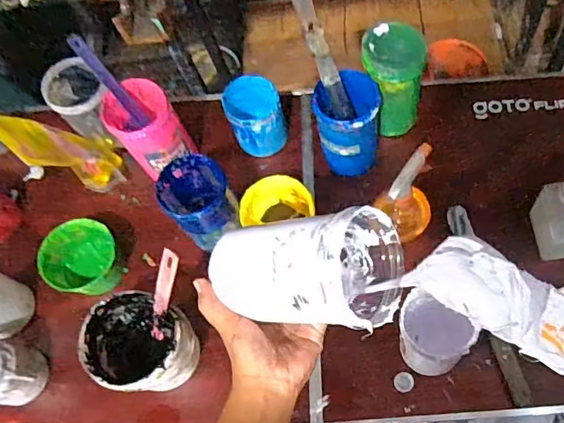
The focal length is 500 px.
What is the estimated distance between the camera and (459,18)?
1.593 m

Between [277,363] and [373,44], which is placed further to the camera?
[373,44]

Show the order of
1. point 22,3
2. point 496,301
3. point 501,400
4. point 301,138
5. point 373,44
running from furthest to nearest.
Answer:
point 22,3 > point 301,138 > point 373,44 > point 501,400 > point 496,301

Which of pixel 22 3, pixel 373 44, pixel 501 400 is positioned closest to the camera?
pixel 501 400

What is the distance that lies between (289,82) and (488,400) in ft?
4.361

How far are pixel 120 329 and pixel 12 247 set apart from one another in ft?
1.030

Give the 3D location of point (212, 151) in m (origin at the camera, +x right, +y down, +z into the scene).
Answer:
(-0.120, -0.103, 0.978)

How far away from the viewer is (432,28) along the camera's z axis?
164.3 cm

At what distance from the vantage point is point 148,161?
2.758 ft

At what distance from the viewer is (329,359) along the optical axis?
711 millimetres

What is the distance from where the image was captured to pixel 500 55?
157.9cm

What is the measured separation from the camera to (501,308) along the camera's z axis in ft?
0.998

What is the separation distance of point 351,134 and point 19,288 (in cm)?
56.1

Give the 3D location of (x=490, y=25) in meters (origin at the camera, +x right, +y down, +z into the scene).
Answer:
(0.657, -0.574, 1.569)

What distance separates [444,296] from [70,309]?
72.1 centimetres

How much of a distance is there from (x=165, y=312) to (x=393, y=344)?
0.318 meters

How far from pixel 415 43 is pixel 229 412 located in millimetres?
604

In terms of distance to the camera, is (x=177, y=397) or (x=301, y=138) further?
(x=301, y=138)

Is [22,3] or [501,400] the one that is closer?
[501,400]

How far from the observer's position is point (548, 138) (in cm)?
88.2

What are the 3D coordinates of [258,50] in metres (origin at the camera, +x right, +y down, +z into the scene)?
(-0.061, -0.501, 1.718)

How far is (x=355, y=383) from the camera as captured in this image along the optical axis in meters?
0.697

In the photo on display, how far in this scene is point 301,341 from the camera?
1.546 ft
